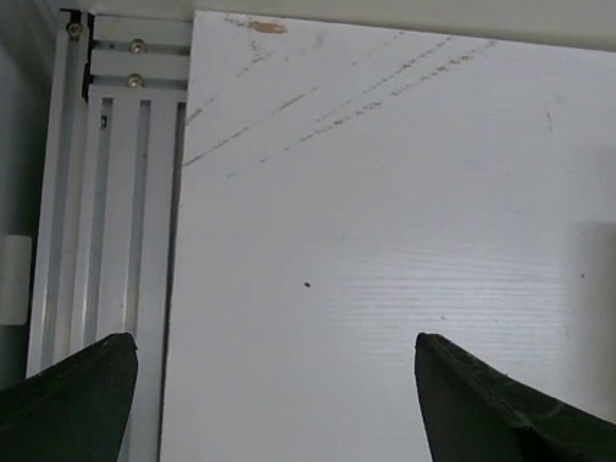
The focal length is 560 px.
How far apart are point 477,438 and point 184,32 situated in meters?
0.437

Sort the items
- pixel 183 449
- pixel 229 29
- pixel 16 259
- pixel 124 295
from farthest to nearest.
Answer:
pixel 16 259, pixel 229 29, pixel 124 295, pixel 183 449

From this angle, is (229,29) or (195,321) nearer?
(195,321)

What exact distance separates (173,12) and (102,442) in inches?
16.19

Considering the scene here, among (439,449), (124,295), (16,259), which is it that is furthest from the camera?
(16,259)

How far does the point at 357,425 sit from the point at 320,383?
4.1cm

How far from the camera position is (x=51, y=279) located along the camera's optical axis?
0.424 m

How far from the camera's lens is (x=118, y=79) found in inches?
18.01

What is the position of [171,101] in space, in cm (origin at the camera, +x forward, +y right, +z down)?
(45.5, -10.8, -10.2)

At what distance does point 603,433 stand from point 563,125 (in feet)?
1.465

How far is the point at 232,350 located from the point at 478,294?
0.633 ft

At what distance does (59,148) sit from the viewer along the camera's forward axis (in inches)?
17.61

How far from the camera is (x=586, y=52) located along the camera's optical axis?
0.493 m

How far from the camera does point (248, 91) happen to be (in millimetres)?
449

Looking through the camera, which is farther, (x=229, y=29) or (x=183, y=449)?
(x=229, y=29)

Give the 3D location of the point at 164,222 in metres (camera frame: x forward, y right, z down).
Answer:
(0.432, -0.110, -0.006)

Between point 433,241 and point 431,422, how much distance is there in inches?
12.59

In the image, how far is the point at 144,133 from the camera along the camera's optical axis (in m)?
0.452

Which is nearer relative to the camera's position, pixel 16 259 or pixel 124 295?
pixel 124 295

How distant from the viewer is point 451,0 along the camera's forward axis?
1.454 feet

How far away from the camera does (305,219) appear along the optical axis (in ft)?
1.416

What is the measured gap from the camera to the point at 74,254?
0.426 m

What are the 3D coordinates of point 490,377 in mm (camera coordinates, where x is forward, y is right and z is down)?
(106, 35, 28)
